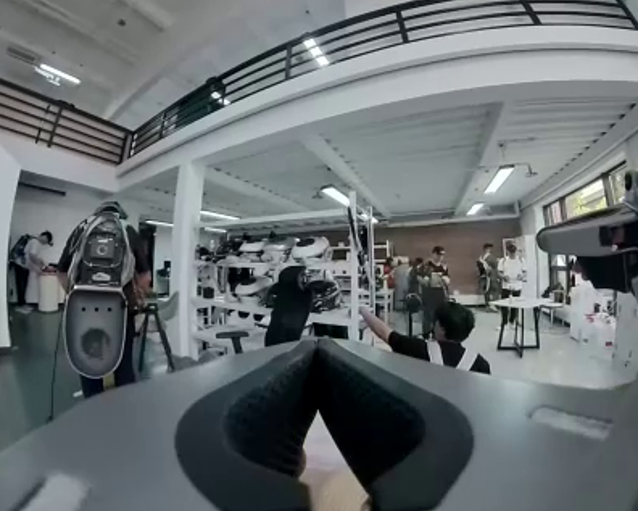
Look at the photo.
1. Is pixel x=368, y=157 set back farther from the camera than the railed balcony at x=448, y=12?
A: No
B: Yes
B
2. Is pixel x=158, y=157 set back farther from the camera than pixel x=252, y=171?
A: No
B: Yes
A
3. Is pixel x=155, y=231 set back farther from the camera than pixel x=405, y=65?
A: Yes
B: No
A
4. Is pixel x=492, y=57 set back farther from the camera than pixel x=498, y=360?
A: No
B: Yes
A
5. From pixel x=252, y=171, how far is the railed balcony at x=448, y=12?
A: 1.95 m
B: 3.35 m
B
